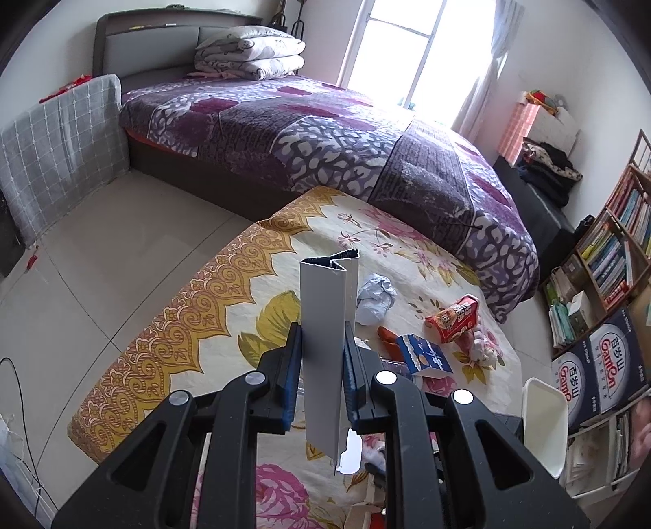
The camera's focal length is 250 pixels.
Distance from camera: which is greater, pixel column 202, row 150 or pixel column 516, row 139? Answer: pixel column 516, row 139
Roughly how much farther back than pixel column 291, row 313 is pixel column 212, row 66? Report lengths in inches. Leave out the unit. Answer: 30.1
How much more remote from the camera is pixel column 162, row 154 than pixel column 409, row 252? Report lengths in inches. Leave out the unit. Answer: 11.1
Where along the depth axis is pixel column 487, row 192, counting from the camera? Report lengths in inches. Leave out the unit. Answer: 26.2
